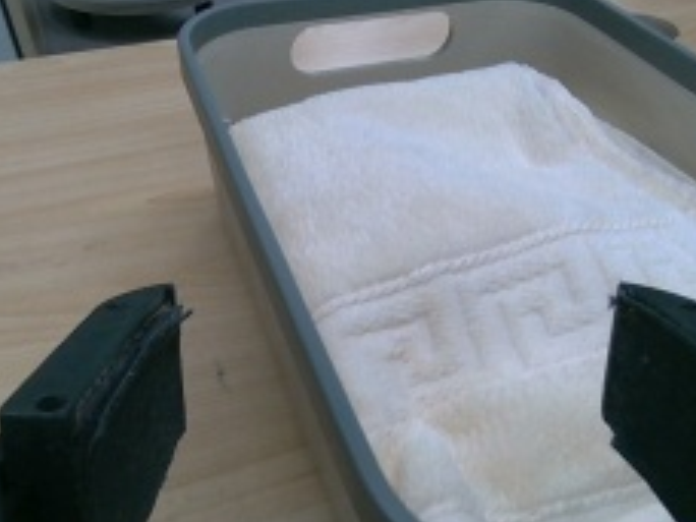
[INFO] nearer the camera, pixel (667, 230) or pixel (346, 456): pixel (346, 456)
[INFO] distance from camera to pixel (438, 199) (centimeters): 23.5
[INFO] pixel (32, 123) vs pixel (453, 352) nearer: pixel (453, 352)
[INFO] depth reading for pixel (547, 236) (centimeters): 22.6
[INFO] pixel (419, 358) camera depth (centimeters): 20.4
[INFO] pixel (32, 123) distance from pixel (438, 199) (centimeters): 26.6
